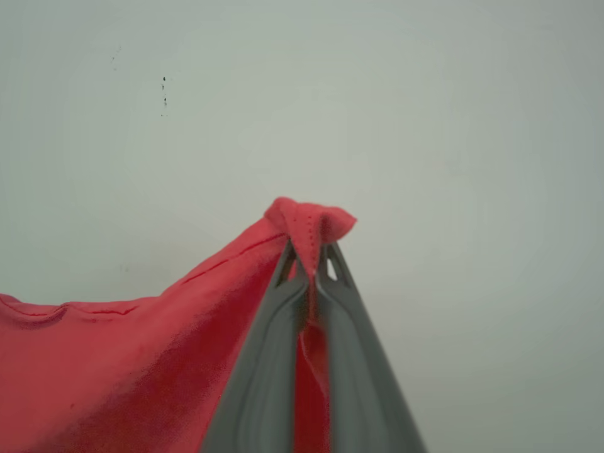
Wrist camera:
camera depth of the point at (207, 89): 16 inches.
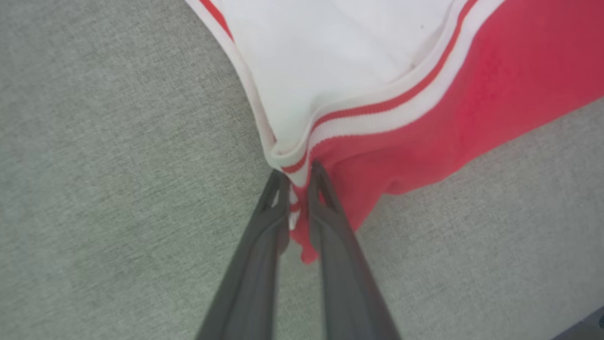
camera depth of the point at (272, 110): 4 inches.
